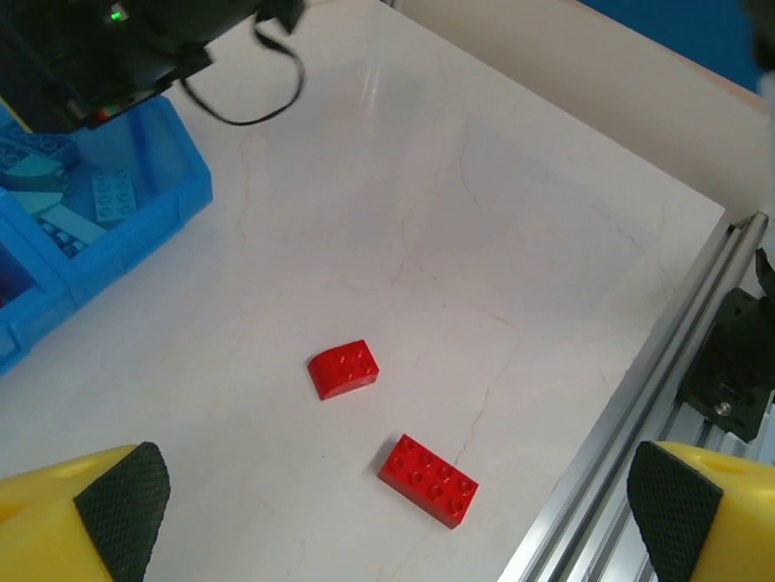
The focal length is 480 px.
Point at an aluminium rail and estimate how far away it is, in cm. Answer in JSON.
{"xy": [678, 364], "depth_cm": 46.9}
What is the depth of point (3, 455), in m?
0.302
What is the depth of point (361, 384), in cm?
37.9
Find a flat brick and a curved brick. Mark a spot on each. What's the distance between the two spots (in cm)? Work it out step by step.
Flat brick: pixel (428, 480), depth: about 32.9 cm
Curved brick: pixel (343, 370), depth: about 36.8 cm
Difference in the image plane: about 9.4 cm
Depth difference = 36.8 - 32.9 = 3.9 cm
Straight-line distance = sqrt(difference in the image plane^2 + depth difference^2) = sqrt(9.4^2 + 3.9^2) = 10.2 cm
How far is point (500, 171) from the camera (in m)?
0.607
